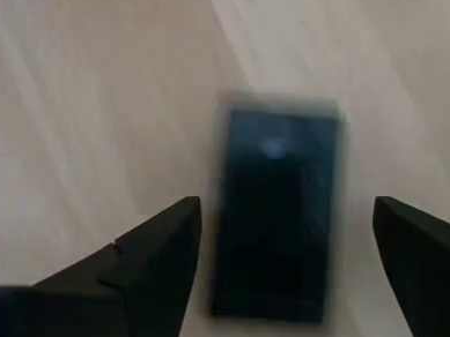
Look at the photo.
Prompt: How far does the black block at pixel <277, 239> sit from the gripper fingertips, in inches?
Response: The gap is 0.5 inches.

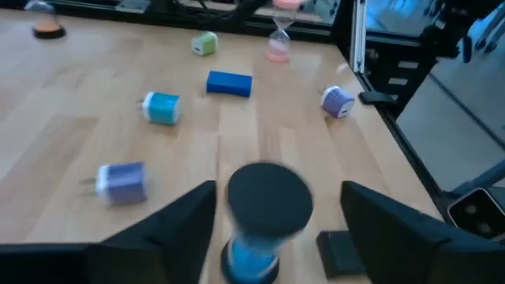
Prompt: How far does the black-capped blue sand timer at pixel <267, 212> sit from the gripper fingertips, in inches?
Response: The gap is 0.7 inches.

